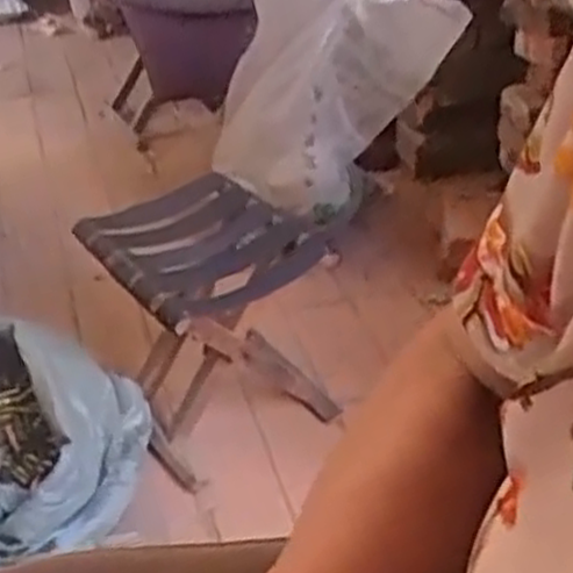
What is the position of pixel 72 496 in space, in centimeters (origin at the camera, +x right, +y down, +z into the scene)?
(-26.1, 25.7, 107.8)

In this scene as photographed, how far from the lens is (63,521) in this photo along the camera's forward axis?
1.067 meters

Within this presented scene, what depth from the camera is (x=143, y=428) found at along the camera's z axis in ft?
4.056

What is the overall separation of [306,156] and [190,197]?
0.285 m

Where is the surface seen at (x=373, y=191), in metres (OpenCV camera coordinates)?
(0.172, -0.190, 1.831)

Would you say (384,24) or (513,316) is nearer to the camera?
(513,316)

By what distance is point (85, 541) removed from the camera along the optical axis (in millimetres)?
1109

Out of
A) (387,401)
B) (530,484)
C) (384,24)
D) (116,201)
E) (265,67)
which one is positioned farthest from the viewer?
(116,201)

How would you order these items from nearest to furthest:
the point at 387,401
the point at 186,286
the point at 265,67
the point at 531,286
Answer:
1. the point at 531,286
2. the point at 387,401
3. the point at 186,286
4. the point at 265,67

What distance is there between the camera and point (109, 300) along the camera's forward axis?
1448 mm

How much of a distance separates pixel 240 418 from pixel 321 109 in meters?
0.497

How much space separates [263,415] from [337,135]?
19.11 inches

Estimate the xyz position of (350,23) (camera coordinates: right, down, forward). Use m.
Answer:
(0.095, -0.395, 1.386)

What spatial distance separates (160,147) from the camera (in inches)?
82.93

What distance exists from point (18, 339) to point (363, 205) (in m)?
0.807

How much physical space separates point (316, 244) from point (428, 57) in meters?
0.428

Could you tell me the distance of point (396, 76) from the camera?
55.09 inches

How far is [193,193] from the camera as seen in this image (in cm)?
130.4

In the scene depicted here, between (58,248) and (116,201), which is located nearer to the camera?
(58,248)

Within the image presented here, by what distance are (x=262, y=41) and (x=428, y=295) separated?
0.519 meters

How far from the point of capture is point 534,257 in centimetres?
30.7

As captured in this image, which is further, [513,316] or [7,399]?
[7,399]

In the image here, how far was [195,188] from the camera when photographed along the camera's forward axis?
131.0cm
